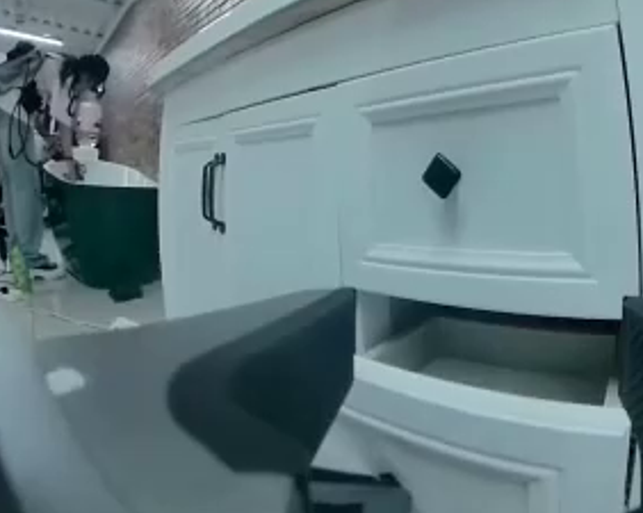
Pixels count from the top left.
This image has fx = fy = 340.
Q1. how far the point at x=436, y=62 from the black knob at x=438, y=176
No need to be exact.
A1. The 3D distance between the point at x=436, y=62 and the black knob at x=438, y=176 comes to 101 mm.

Q2. Could you check which is nearer to the camera, the black knob at x=438, y=176 or the point at x=306, y=64?
A2. Comparing how far the black knob at x=438, y=176 and the point at x=306, y=64 are from the camera, the nearer is the black knob at x=438, y=176.

Q3. Quick one: depth of the point at x=370, y=320? No need to be exact.
A3. From the lens, the point at x=370, y=320 is about 402 mm away.

Q4. So how much further back is the point at x=434, y=42 than the point at x=539, y=71, then? No need to be exact.
A4. Subtracting the depth of the point at x=539, y=71 from that of the point at x=434, y=42 gives 68 mm.

